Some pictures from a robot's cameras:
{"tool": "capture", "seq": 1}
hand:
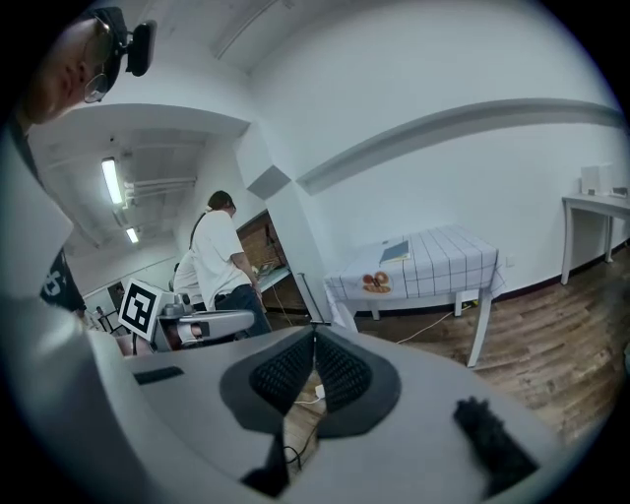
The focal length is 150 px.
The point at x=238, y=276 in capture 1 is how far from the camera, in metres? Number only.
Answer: 0.790
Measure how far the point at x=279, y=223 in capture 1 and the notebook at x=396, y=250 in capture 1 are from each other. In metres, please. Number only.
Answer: 1.020
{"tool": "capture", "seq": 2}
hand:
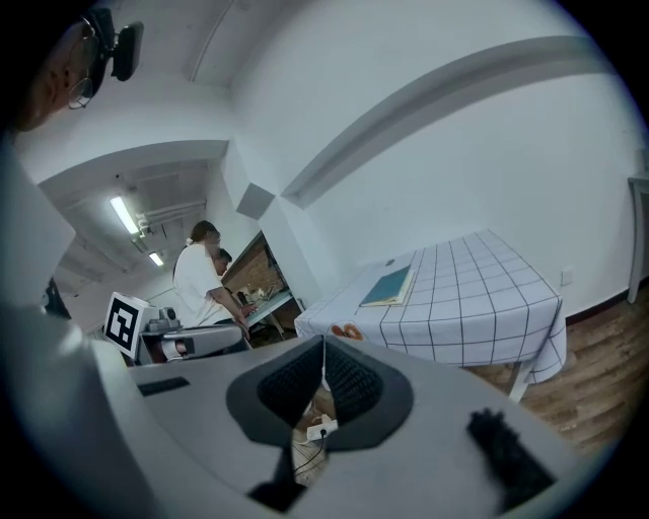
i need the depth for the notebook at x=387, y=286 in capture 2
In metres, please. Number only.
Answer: 0.505
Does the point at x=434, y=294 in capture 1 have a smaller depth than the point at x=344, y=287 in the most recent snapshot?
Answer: yes
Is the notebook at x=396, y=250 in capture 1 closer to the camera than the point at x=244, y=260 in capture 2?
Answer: yes
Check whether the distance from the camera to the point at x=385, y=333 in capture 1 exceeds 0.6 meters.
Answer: yes
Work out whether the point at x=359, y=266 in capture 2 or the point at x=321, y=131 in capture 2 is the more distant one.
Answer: point at x=359, y=266 in capture 2
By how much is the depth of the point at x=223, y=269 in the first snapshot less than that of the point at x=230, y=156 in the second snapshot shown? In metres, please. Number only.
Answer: 0.234
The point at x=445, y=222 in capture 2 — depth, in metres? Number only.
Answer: 0.627
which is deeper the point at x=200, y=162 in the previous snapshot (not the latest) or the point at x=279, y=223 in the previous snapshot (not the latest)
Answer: point at x=200, y=162 in the previous snapshot (not the latest)
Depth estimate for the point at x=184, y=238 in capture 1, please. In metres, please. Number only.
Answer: 3.487
